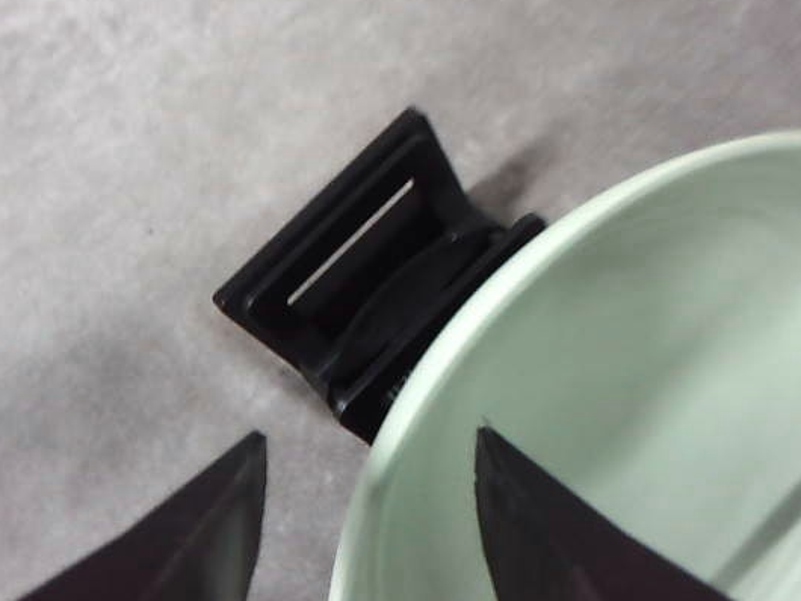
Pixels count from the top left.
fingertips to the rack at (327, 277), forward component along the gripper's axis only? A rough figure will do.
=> 17 cm
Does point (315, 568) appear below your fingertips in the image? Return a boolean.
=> true
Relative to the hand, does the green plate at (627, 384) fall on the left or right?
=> right
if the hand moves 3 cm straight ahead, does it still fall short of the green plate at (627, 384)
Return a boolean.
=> true
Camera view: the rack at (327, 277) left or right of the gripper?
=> left
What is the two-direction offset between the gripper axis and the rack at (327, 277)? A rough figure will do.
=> left by 2 cm / down by 3 cm
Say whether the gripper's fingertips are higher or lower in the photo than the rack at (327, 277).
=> lower
